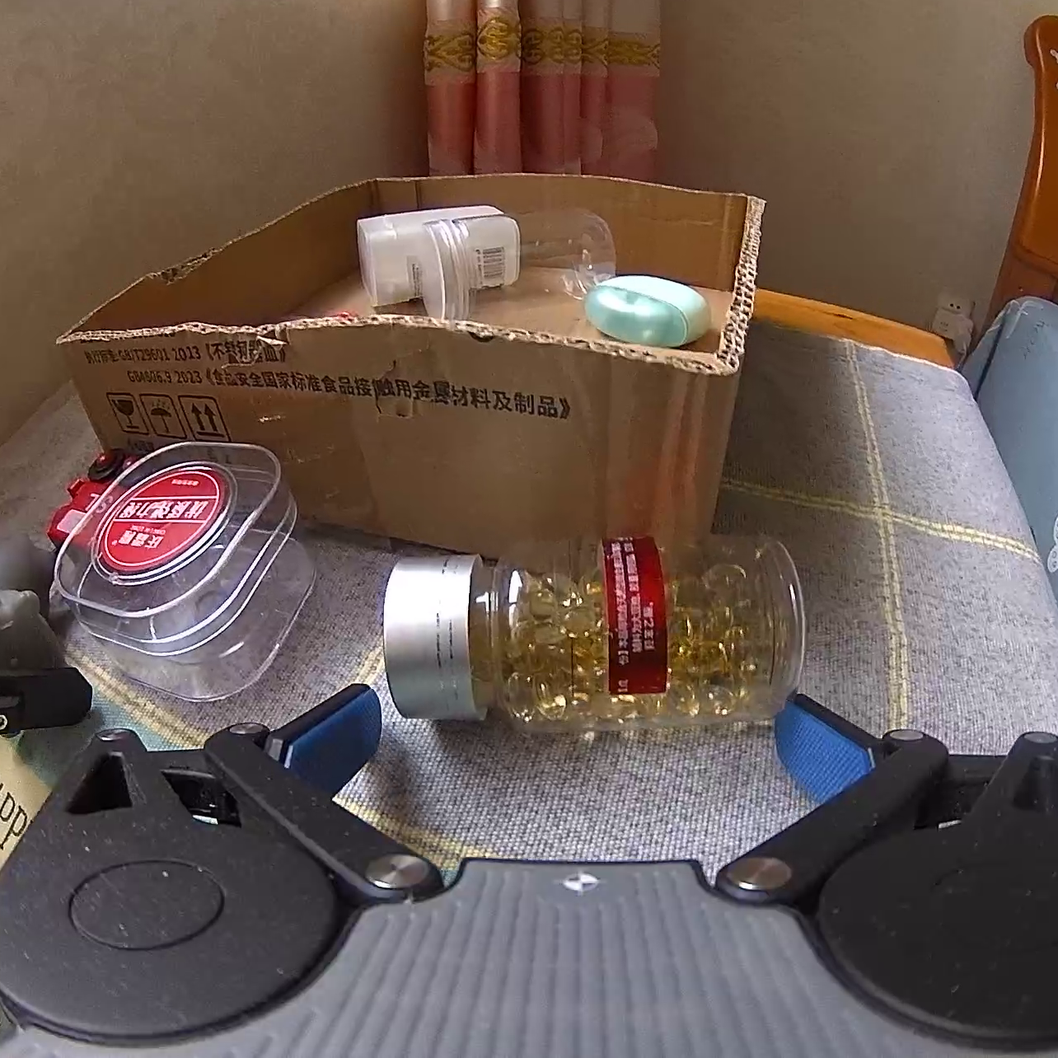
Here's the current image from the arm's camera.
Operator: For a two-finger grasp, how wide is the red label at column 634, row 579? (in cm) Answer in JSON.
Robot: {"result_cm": 1.1}
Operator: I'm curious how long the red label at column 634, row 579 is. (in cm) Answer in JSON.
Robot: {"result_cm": 3.3}
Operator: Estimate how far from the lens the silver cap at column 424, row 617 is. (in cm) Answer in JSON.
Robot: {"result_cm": 11.7}
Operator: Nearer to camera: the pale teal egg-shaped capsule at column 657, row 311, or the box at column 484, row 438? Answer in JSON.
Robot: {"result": "box"}
